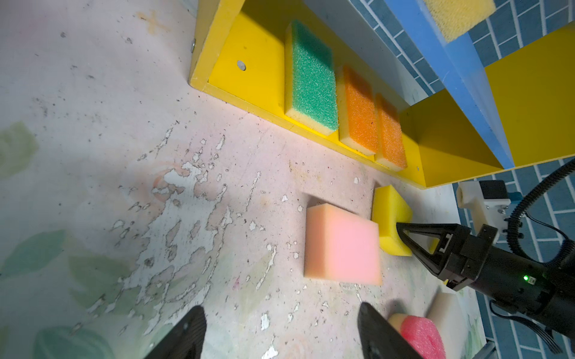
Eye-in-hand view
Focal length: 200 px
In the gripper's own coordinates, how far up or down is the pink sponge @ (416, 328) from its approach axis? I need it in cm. In the tool frame, the vertical correction needed to align with the pink sponge @ (416, 328) is 17.1 cm down.
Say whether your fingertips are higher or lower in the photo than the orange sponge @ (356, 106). In the photo, the fingertips appear lower than the orange sponge @ (356, 106).
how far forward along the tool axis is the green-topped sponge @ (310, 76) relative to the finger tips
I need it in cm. It's 20.4 cm.
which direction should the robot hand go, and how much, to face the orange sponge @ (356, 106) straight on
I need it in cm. The move is 11.1 cm right and 6.6 cm up.
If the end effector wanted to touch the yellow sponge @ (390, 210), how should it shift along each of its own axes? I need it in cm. Measured from the fingertips in the gripper's frame, the yellow sponge @ (390, 210) lies 16.7 cm right, 6.4 cm down and 19.5 cm forward.
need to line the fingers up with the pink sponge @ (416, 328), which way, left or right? Going by the photo, right.
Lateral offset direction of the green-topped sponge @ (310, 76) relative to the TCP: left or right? Looks like right.
